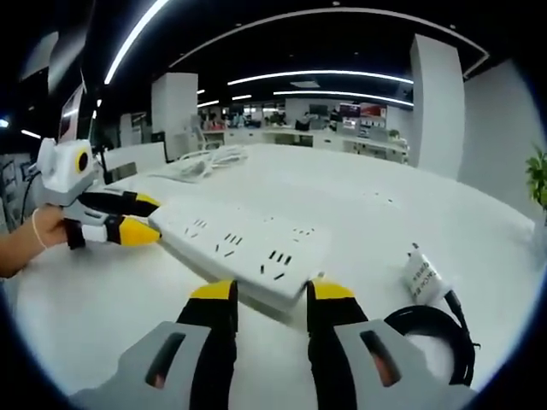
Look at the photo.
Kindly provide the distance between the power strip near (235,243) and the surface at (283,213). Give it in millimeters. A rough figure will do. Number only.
115
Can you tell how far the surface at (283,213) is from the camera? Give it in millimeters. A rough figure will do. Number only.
257
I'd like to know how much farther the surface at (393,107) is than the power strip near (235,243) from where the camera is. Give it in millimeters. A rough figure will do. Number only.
3119
